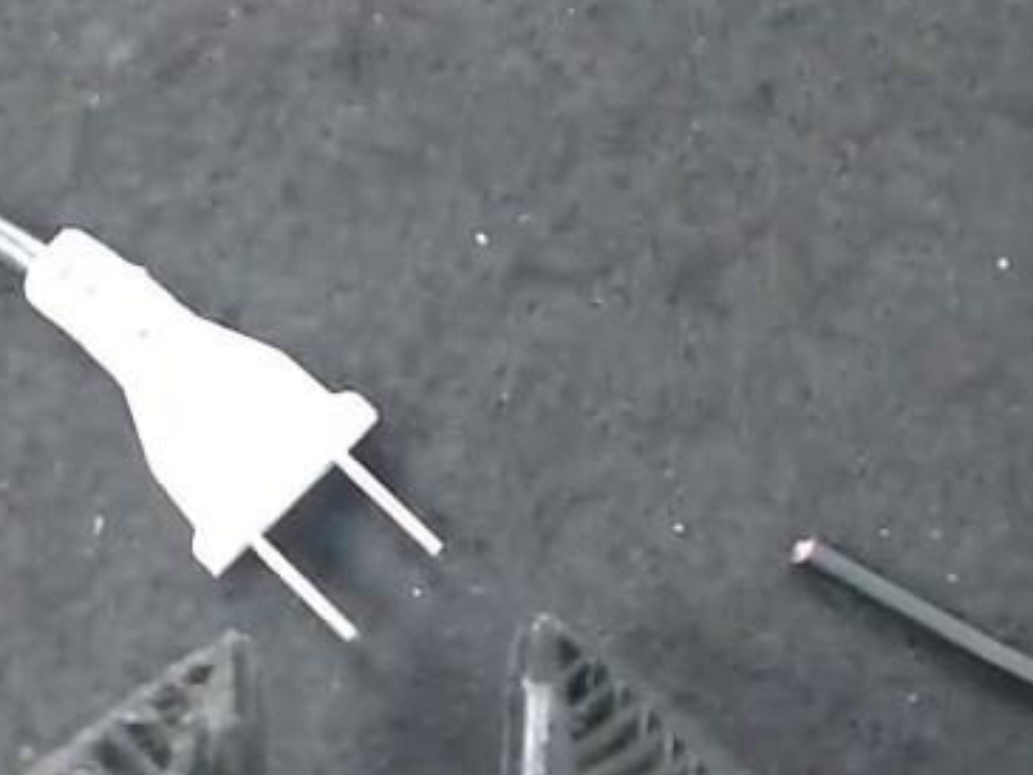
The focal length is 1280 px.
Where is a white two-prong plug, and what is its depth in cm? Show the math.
Location: (239, 428)
Endpoints: (177, 506), (271, 347)
Apparent span = √((271 − 177)² + (506 − 347)²) = 185 px
Actual span ≈ 2.0 cm
Depth = focal length × actual span ÷ apparent span = 1280 × 2.0 ÷ 185 = 13.8 cm
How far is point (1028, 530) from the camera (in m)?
0.142
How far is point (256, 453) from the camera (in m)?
0.135
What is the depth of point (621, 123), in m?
0.147
